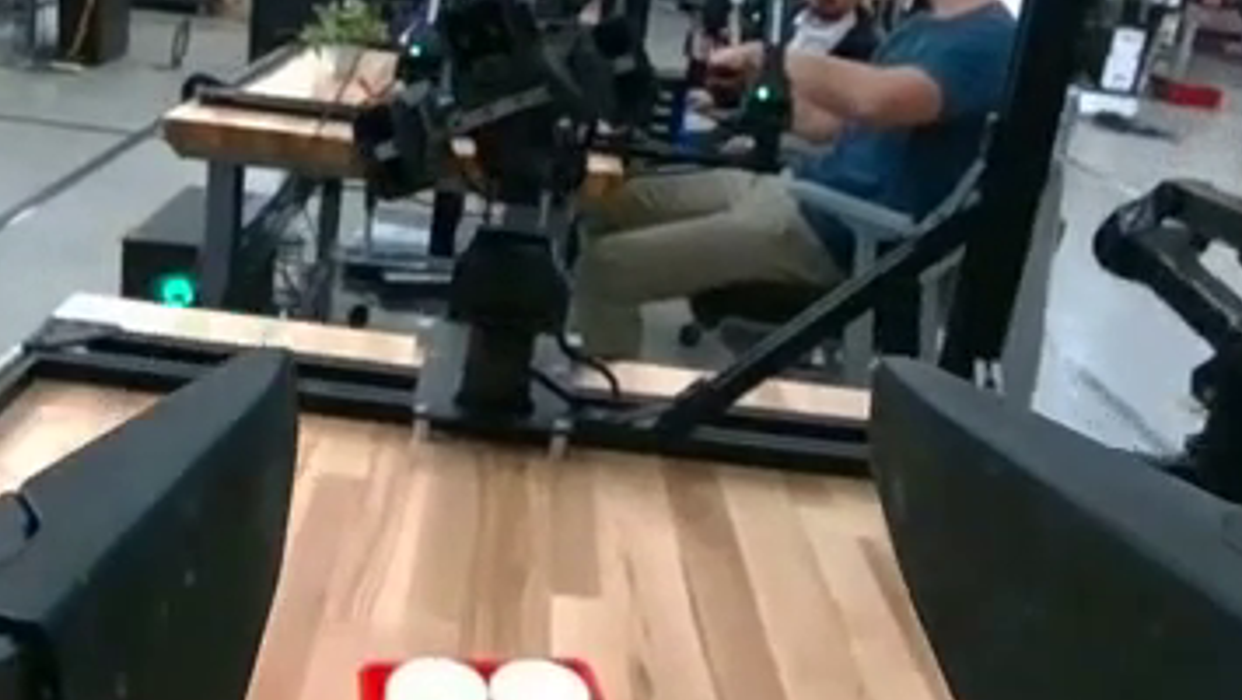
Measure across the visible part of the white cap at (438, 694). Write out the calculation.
Real size ≈ 4.4 cm
Edges: (386, 694), (484, 694)
Apparent size = 484 - 386 = 98 px
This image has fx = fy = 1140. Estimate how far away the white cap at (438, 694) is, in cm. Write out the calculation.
Depth = focal length · real size / apparent size = 1140 · 4.4 / 98 = 51.2 cm
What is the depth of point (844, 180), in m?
2.422
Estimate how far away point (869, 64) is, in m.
2.392
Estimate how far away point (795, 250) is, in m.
2.319
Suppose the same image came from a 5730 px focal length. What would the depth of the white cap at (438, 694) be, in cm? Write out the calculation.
Depth = focal length · real size / apparent size = 5730 · 4.4 / 98 = 257.3 cm
